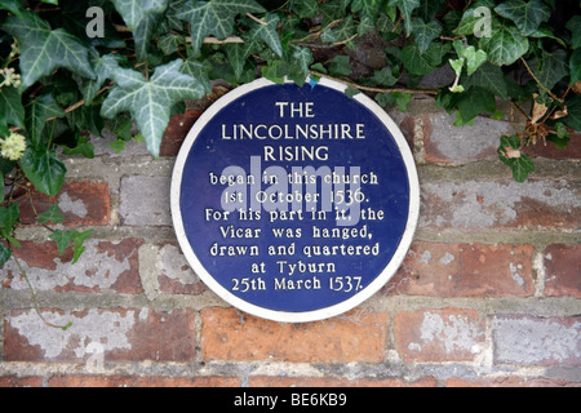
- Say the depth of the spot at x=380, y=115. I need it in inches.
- 37.5 in
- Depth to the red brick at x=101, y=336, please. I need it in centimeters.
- 99.0 cm
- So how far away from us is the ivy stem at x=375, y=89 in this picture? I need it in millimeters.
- 941 mm
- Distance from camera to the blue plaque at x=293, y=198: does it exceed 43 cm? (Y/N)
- Y
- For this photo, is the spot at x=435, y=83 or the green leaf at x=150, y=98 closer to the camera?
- the green leaf at x=150, y=98
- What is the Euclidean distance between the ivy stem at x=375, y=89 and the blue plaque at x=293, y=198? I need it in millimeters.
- 156 mm
